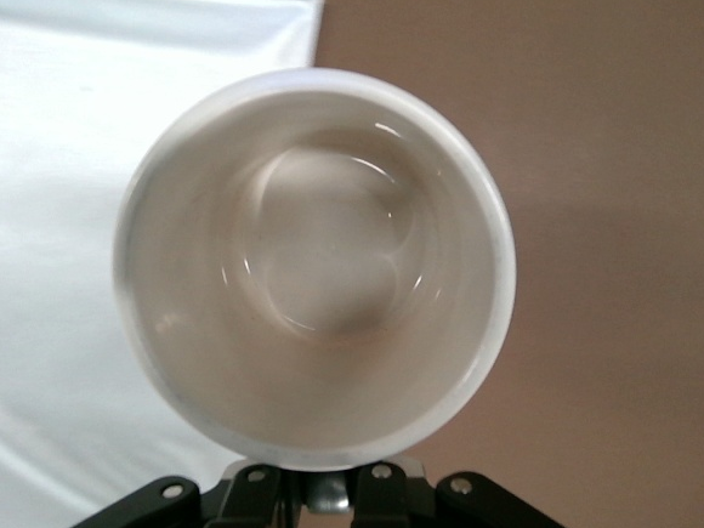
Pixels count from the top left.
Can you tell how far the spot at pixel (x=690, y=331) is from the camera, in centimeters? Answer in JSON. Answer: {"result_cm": 33.1}
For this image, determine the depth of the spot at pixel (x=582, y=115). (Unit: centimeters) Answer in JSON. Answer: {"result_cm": 31.2}
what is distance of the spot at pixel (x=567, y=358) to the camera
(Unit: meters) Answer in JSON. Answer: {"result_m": 0.339}
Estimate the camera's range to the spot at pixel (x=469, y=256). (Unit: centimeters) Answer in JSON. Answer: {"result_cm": 15.0}
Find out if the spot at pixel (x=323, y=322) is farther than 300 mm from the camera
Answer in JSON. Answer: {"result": false}
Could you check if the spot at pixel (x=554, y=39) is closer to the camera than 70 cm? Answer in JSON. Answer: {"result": true}
